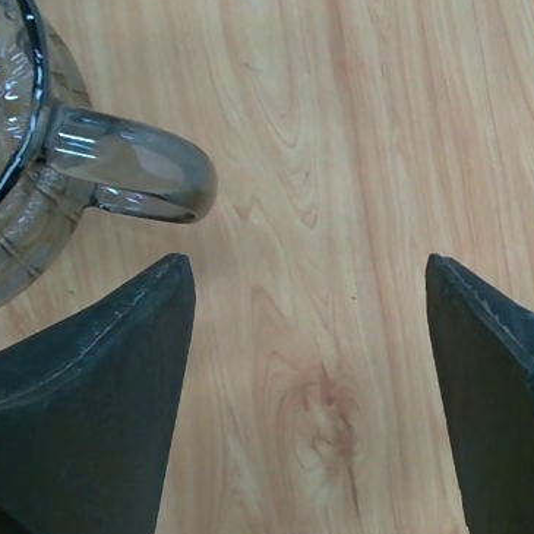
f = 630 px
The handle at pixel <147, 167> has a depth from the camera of 13.4 centimeters.
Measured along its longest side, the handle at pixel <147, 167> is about 3.9 centimeters.
